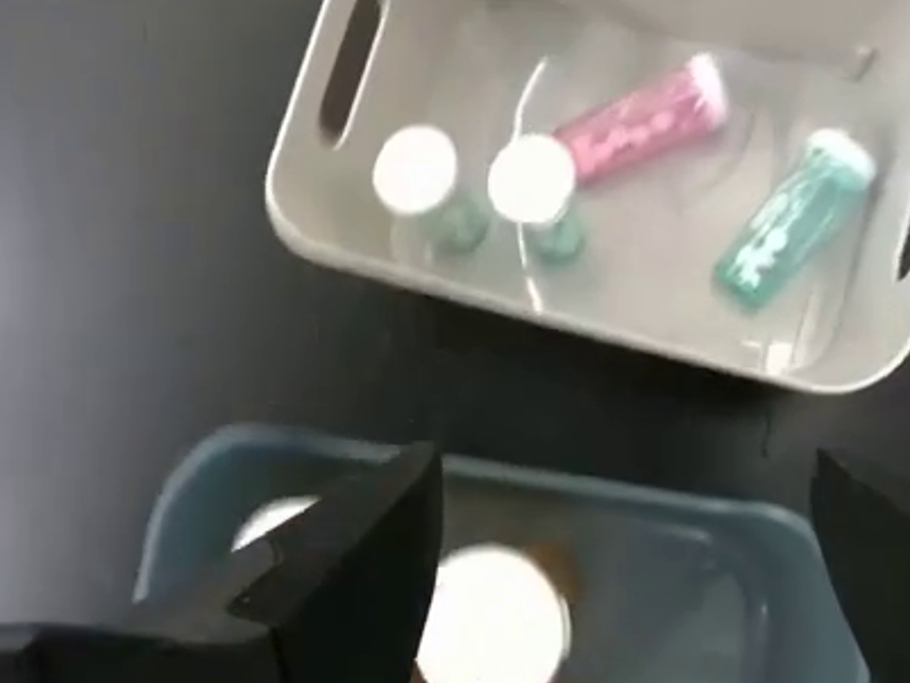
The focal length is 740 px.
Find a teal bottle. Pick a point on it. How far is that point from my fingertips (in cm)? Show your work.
Where the fingertips would meet: pixel (632, 476), depth ≈ 11.0 cm
Teal bottle: pixel (786, 216), depth ≈ 26.2 cm
Ahead = object depth − fingertip depth = 26.2 − 11.0 = 15.2 cm
Right of the fingertips ≈ 6.9 cm
Down from the fingertips ≈ -6.6 cm
Distance = √(ahead² + right² + down²) = √(15.2² + 6.9² + (-6.6)²) = 18.0 cm
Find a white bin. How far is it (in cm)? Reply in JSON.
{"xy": [899, 23], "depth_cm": 23.9}
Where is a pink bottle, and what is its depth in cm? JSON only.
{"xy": [643, 119], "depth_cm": 27.1}
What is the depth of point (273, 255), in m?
0.308
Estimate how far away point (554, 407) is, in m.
0.284
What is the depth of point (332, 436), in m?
0.295
